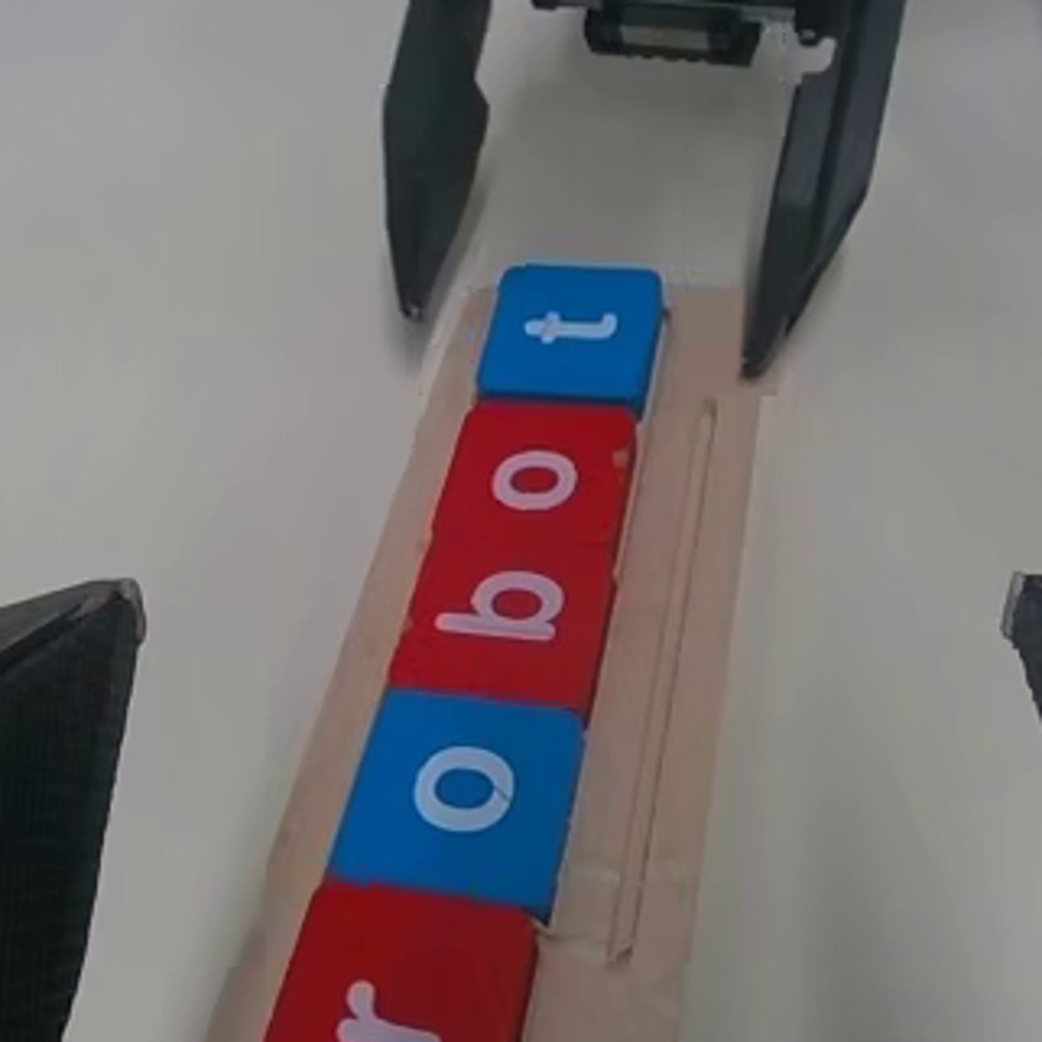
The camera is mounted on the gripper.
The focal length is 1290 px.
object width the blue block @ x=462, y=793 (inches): 1.2
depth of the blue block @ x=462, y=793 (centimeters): 18.0
